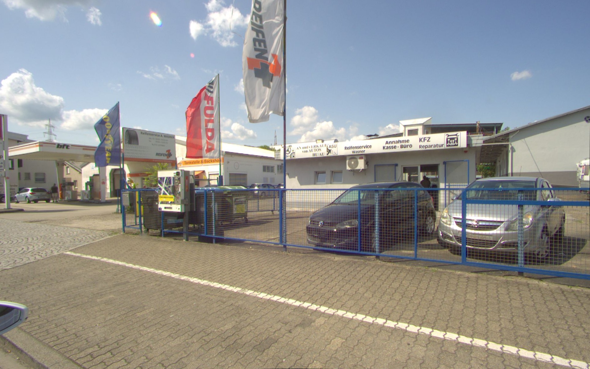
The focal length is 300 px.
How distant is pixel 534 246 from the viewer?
4616 mm

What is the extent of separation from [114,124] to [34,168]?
44.4m

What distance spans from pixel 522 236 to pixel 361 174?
10947 millimetres

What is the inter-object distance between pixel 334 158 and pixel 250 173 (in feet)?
62.1

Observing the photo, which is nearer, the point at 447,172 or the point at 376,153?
the point at 447,172

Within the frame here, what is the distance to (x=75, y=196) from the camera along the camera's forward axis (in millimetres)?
31138

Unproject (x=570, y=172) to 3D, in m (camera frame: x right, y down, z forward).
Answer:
(23.34, -1.40, 25.61)

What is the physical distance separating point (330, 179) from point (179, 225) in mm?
8623

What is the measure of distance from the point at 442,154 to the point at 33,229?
15895mm

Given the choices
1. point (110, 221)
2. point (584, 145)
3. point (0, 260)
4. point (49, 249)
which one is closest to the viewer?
point (0, 260)

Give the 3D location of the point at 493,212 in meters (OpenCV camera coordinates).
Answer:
(2.90, 0.31, 4.41)

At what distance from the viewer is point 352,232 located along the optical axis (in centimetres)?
548

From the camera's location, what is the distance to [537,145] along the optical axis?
1052 inches

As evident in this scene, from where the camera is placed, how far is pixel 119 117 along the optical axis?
17171 mm

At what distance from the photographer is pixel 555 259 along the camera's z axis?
5504 mm

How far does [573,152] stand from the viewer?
1003 inches

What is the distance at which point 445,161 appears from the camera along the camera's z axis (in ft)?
43.1

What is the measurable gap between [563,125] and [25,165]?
6864cm

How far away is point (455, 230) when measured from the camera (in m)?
5.47

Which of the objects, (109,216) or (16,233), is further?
(109,216)

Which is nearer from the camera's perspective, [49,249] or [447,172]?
[49,249]

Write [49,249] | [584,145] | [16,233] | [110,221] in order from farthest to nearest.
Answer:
[584,145] > [110,221] > [16,233] > [49,249]

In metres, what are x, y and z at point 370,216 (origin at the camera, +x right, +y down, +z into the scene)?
(1.35, 0.46, 5.42)
